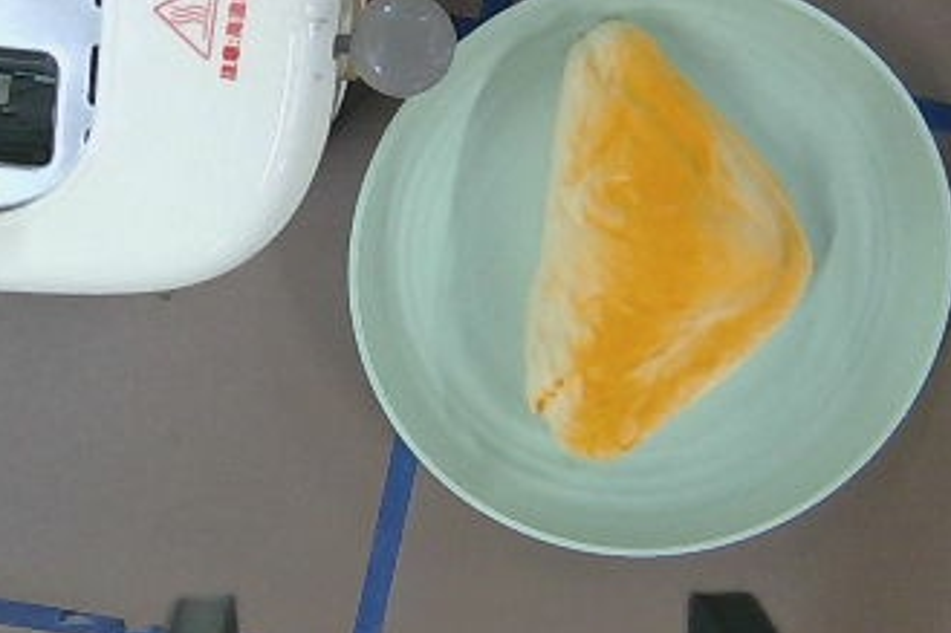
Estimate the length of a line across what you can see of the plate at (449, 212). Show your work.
Real size ≈ 19.6 cm
Opposite edges: (439, 476), (867, 49)
Apparent size = √((867 - 439)² + (476 - 49)²) = 605 px
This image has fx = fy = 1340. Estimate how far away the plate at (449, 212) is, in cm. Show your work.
Depth = focal length × real size / apparent size = 1340 × 19.6 / 605 = 43.4 cm
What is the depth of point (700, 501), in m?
0.463
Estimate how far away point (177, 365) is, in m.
0.467
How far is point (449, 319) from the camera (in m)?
0.458
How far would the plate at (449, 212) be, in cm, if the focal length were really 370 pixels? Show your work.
Depth = focal length × real size / apparent size = 370 × 19.6 / 605 = 12.0 cm
